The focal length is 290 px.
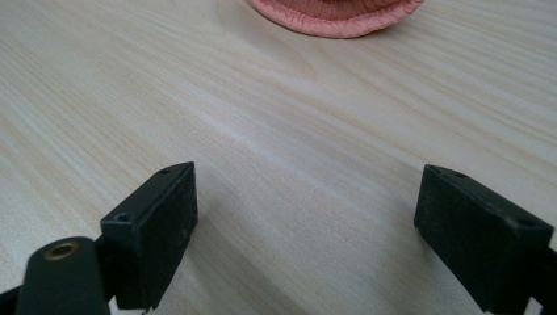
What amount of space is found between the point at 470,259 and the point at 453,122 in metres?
0.077

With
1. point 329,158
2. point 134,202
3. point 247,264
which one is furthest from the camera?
point 329,158

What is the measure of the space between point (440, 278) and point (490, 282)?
35 mm

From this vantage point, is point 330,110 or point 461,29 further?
point 461,29

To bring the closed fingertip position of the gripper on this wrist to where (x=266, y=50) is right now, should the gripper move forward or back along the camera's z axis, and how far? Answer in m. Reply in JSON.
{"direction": "forward", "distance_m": 0.035}

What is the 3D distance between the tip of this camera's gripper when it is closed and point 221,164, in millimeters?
32

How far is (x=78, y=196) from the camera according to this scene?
107mm

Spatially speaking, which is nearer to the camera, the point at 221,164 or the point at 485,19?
the point at 221,164

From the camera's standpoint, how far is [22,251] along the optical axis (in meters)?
0.097

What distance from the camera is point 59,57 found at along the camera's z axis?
144 millimetres

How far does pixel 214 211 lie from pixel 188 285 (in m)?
0.026

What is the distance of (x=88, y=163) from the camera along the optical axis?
0.374 feet

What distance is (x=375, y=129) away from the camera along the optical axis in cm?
12.4

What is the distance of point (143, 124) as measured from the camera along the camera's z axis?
124 millimetres

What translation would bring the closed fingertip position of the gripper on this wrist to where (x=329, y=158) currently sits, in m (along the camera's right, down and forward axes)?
(0.012, -0.006, 0.004)

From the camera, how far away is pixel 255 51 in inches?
5.76

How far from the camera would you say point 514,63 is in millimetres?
144

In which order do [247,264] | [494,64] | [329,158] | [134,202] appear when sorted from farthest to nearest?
[494,64], [329,158], [247,264], [134,202]

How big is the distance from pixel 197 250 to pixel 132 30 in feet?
0.413

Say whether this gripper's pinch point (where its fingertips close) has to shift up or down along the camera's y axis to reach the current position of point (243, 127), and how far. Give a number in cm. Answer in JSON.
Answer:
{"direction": "up", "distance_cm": 1.9}

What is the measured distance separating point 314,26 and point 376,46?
3.4 cm

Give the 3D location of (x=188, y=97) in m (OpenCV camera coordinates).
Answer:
(-0.041, -0.027, 0.131)

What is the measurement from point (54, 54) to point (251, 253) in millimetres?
143

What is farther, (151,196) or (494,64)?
(494,64)

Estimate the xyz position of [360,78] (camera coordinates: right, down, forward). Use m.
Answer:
(0.040, -0.038, 0.138)

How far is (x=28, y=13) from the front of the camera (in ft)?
0.526

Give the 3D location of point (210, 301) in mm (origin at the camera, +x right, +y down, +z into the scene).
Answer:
(-21, 46, 91)
